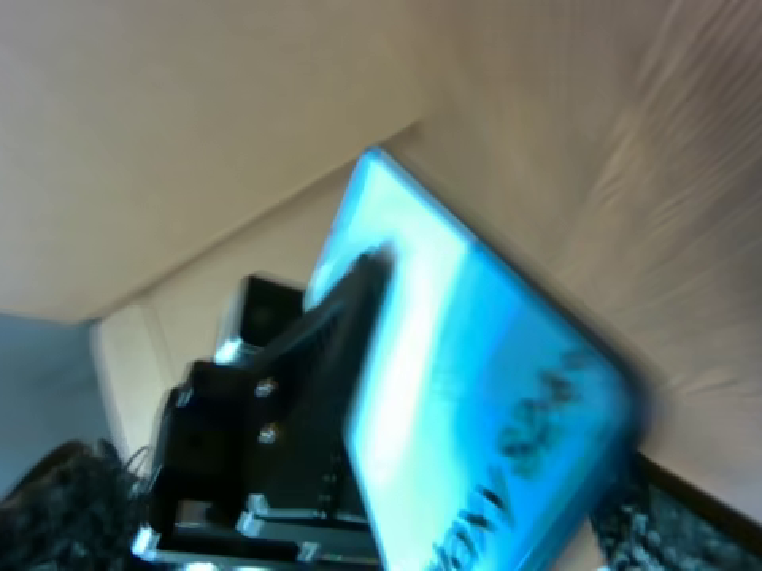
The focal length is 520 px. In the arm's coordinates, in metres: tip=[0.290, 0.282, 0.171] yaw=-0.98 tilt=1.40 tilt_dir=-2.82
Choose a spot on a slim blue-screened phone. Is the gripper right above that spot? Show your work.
Slim blue-screened phone: pixel (496, 422)
Spot straight below the gripper: (504, 395)
Gap right in the image ~ 0.005 m
Gap up in the image ~ -0.002 m
Image right, in the arm's axes = (cos(yaw), sin(yaw)) = (cos(-0.98), sin(-0.98)) = (0.557, -0.830)
Image up, in the arm's axes = (-sin(yaw), cos(yaw)) = (0.830, 0.557)
Move = gap right * image right + gap up * image up = 0.005 * (0.557, -0.830) + (-0.002) * (0.830, 0.557) = (0.001, -0.005) m
Goal = tip + move = (0.290, 0.282) + (0.001, -0.005) = (0.291, 0.277) m
Length of the move = sqrt(0.001**2 + (-0.005)**2) = 0.005 m
Lined up (within 0.02 m)? 0.005 < 0.02, so yes
